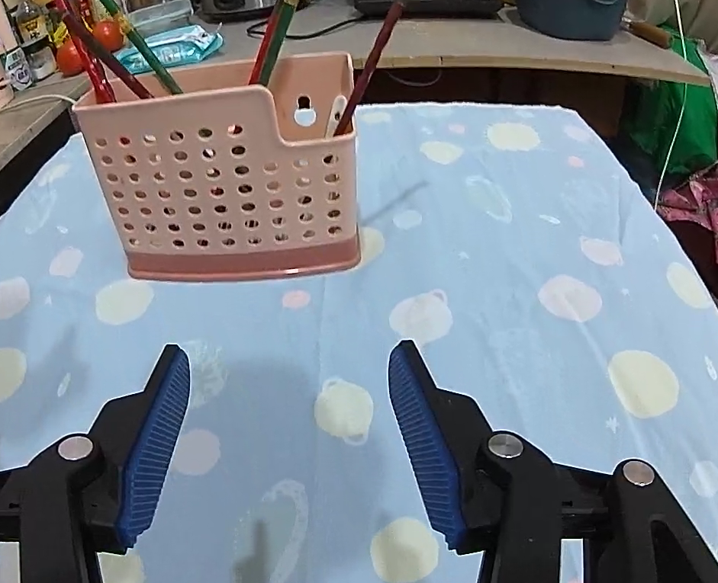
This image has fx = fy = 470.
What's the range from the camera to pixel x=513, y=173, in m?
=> 0.431 m
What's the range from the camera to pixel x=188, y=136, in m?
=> 0.265 m
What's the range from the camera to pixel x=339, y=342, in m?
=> 0.301 m
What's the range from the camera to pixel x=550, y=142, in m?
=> 0.474 m
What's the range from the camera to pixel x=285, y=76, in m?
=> 0.303 m
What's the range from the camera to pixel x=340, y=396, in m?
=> 0.274 m
